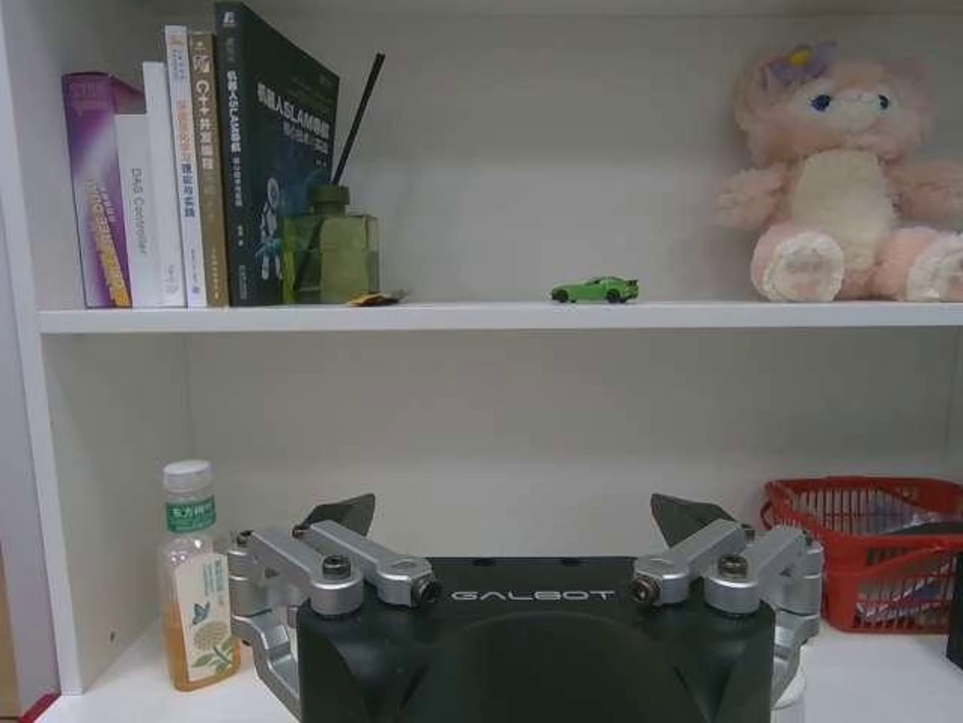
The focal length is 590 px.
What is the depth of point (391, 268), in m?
0.712
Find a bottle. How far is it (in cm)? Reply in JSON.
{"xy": [196, 606], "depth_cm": 52.4}
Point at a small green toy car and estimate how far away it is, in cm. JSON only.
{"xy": [613, 289], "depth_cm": 53.9}
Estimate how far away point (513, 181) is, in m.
0.699
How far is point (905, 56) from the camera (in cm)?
68.1
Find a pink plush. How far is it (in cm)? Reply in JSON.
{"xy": [834, 127], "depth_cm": 58.6}
